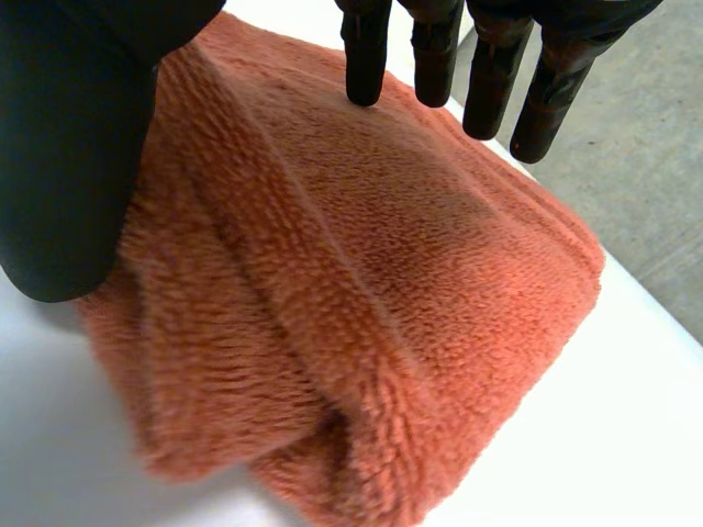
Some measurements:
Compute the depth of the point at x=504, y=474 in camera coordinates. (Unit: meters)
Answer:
0.147 m
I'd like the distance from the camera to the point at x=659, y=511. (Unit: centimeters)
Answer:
19.0 cm
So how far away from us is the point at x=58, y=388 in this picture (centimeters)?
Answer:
9.1 cm
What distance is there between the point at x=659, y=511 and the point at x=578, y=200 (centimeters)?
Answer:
61.1 cm
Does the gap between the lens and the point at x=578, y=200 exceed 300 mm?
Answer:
Yes
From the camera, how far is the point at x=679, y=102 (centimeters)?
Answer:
62.2 cm
